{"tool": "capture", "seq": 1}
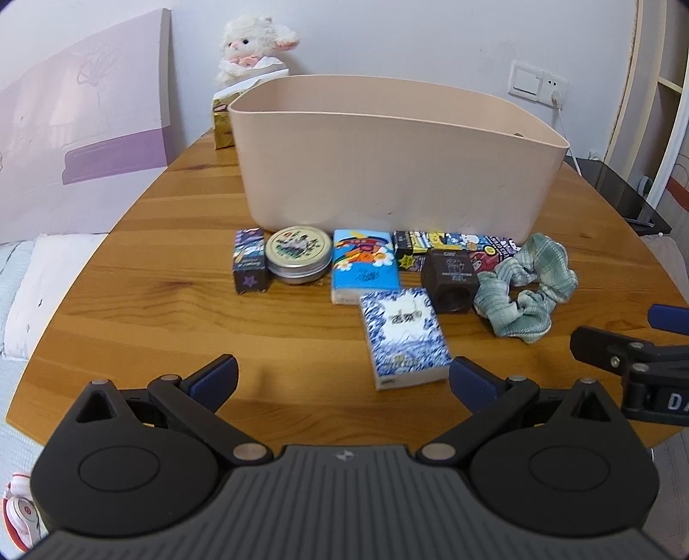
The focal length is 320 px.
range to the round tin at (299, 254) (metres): 0.24
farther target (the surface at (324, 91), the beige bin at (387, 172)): surface at (324, 91)
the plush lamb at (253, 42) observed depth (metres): 0.45
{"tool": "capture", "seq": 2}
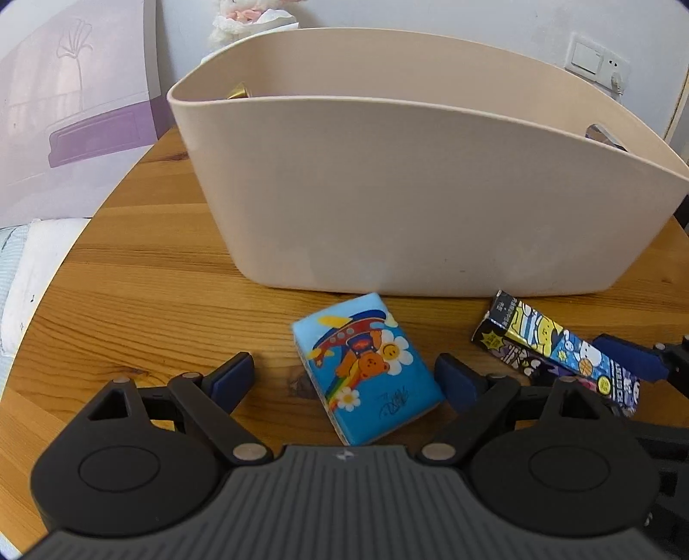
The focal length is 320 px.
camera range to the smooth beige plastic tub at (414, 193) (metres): 0.11
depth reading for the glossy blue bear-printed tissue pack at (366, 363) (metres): 0.14
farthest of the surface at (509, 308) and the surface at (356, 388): surface at (509, 308)
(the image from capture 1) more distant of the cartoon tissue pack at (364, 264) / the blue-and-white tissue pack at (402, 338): cartoon tissue pack
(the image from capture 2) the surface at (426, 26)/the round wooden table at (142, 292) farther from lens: surface at (426, 26)
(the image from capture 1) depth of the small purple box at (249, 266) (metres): 0.22
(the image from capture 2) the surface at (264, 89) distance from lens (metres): 0.22
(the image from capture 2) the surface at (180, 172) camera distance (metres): 0.27
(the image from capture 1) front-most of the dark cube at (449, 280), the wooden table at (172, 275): dark cube
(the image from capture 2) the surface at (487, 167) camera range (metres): 0.10
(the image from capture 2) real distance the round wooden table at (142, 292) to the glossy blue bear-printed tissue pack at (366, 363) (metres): 0.15
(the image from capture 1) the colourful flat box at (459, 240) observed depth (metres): 0.25
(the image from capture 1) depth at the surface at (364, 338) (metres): 0.21
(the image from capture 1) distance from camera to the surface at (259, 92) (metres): 0.29
